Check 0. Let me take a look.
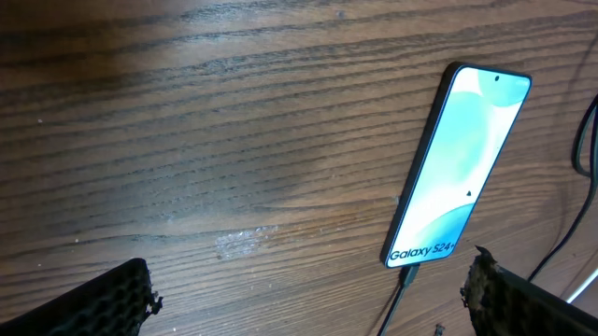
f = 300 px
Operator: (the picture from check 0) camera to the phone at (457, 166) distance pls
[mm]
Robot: 214 mm
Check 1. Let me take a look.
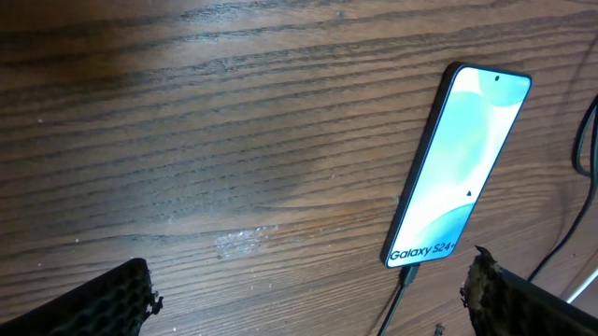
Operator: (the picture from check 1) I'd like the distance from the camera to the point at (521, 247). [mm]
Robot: 338 mm
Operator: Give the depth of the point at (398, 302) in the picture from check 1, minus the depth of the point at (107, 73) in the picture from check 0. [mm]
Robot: 155 mm
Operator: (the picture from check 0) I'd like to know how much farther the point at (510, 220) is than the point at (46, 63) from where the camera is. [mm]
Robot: 191 mm
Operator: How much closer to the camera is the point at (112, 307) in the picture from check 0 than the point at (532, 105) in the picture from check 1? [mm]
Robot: 161 mm
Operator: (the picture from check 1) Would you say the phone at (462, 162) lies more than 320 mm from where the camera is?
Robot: nope
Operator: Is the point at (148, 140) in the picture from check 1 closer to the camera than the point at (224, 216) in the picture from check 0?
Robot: yep
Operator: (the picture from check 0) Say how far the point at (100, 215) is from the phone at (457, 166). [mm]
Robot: 218 mm
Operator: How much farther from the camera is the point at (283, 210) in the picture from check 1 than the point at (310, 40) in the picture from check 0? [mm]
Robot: 39 mm
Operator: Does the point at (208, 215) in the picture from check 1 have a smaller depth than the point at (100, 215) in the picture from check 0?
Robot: nope
